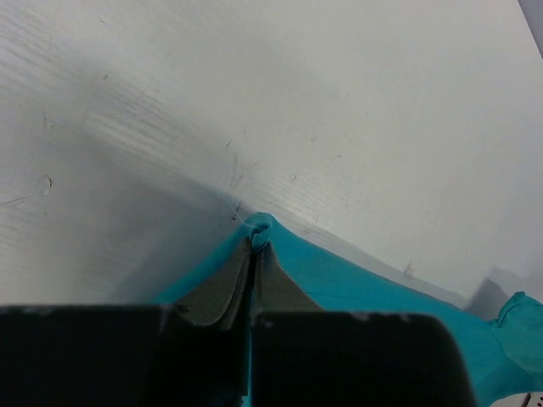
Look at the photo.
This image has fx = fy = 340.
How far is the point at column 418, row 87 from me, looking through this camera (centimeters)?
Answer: It's about 25.5 cm away.
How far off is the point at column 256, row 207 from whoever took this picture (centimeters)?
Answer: Its depth is about 20.9 cm.
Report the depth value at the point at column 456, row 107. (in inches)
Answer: That's 11.2 in.
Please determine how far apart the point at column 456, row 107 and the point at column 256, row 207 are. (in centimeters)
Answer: Roughly 20.5 cm.
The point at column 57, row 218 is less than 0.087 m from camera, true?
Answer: Nope.
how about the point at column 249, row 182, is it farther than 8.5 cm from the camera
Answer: Yep.
